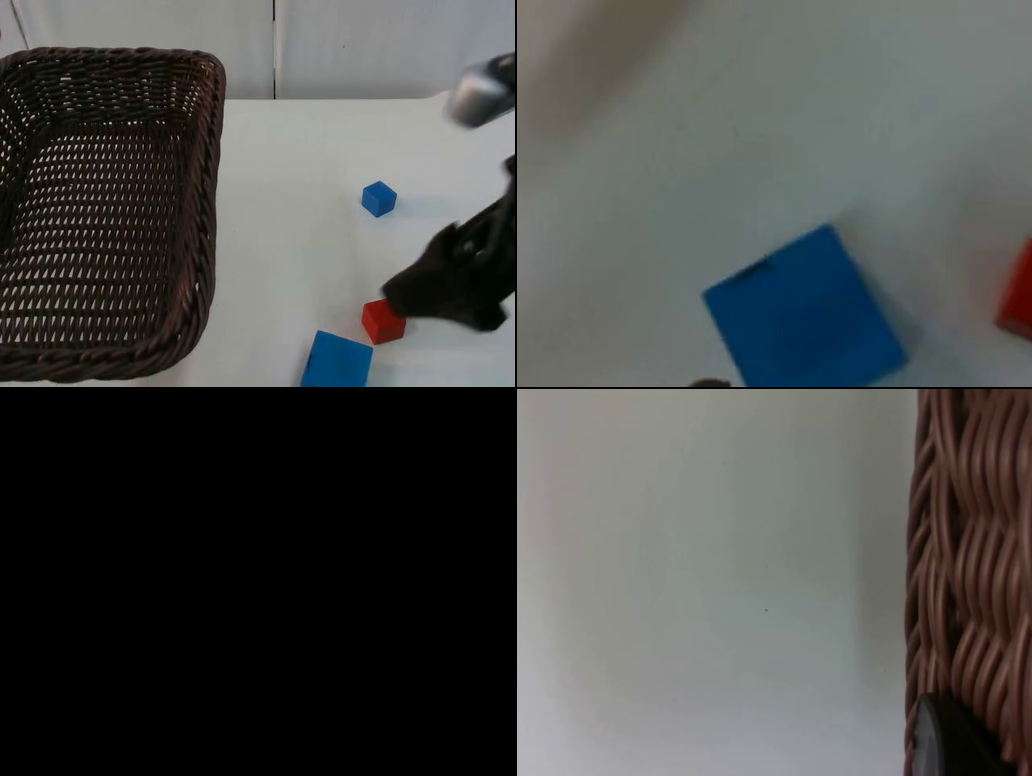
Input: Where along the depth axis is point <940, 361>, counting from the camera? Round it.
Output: 27 cm
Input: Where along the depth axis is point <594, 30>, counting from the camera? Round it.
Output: 34 cm
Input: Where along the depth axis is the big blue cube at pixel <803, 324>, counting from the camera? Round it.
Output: 24 cm
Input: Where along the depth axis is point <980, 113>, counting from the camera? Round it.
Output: 30 cm
